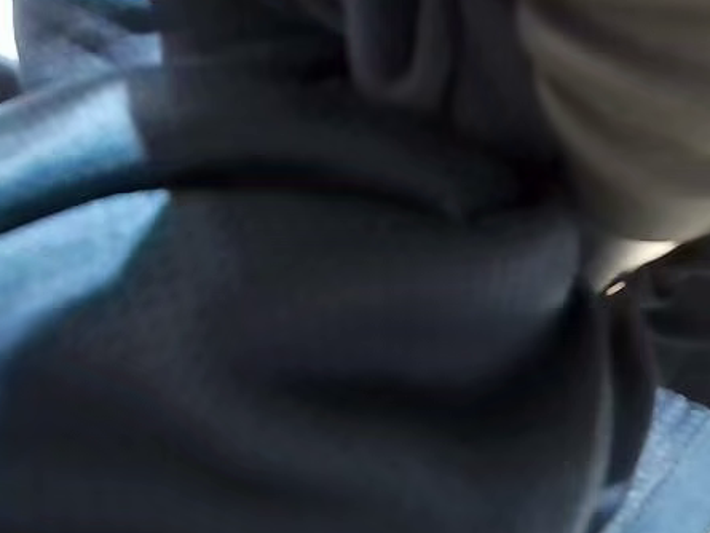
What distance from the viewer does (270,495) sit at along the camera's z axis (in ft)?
0.25

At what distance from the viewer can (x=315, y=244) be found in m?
0.07

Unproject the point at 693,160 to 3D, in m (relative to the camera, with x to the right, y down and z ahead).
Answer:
(0.056, -0.018, 0.082)

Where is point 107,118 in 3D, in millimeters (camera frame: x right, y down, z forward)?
(-36, -22, 75)

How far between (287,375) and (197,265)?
0.061 feet

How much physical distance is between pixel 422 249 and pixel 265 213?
25mm

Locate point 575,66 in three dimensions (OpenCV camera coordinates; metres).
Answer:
(0.032, -0.029, 0.072)

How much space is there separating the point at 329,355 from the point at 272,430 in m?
0.01

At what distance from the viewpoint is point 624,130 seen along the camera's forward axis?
0.08 meters

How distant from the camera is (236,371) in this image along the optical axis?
66 mm

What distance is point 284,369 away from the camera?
6.7cm

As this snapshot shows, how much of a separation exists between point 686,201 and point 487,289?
43 millimetres

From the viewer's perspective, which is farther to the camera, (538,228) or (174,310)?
(538,228)

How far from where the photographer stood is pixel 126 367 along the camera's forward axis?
0.08 m

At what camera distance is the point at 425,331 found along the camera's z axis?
0.244 feet

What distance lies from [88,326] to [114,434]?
0.02 meters

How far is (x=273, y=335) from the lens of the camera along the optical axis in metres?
0.07

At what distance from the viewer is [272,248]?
0.07 metres

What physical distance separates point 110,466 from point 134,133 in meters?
0.05
